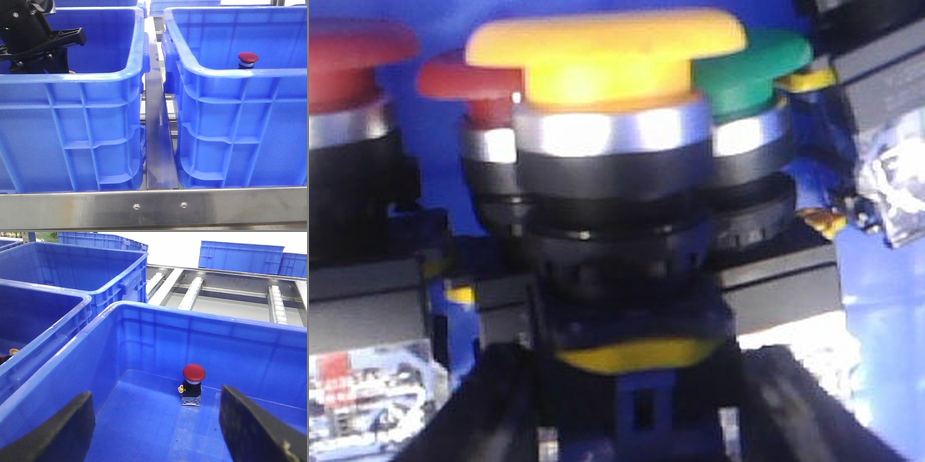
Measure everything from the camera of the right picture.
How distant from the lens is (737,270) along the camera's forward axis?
0.443 ft

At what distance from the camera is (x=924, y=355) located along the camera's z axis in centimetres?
18.9

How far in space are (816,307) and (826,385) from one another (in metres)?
0.01

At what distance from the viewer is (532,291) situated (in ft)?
0.40

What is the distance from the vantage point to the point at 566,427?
110mm

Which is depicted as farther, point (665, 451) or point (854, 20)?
point (854, 20)

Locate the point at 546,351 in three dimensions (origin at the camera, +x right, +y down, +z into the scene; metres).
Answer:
(-0.009, 0.016, 0.108)

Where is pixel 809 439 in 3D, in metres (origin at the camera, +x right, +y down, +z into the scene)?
(0.020, 0.022, 0.086)

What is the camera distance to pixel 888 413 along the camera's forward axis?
0.19 metres

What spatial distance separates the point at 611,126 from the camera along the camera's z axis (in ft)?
0.35

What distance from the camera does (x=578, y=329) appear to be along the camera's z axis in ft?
0.35

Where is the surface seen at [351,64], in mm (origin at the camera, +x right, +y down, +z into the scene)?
(-38, -24, 122)

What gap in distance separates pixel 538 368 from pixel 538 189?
2.4 centimetres

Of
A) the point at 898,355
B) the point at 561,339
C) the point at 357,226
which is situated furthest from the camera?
the point at 898,355

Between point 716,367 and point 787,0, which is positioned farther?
point 787,0

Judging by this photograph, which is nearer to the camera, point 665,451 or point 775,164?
point 665,451

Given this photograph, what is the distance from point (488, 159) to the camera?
4.98 inches

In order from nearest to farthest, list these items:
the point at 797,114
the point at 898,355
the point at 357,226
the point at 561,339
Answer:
the point at 561,339 → the point at 357,226 → the point at 797,114 → the point at 898,355

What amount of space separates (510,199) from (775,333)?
0.05 m

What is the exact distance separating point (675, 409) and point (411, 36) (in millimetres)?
71

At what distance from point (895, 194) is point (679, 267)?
49mm

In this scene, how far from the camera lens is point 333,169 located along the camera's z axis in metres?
0.12

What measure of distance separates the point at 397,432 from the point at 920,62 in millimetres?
103
